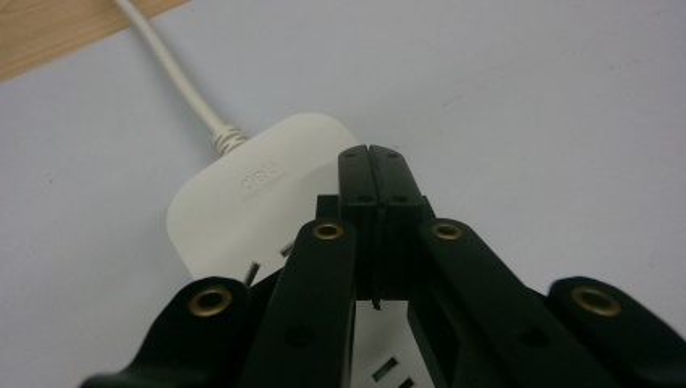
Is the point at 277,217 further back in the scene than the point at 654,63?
no
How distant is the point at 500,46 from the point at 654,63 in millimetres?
75 mm
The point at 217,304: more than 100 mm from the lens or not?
no
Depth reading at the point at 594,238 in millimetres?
138 mm
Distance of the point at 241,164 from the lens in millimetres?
117 mm
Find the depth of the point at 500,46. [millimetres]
177 mm
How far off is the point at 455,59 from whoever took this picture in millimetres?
174 mm
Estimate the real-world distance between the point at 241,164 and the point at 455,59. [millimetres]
120 mm
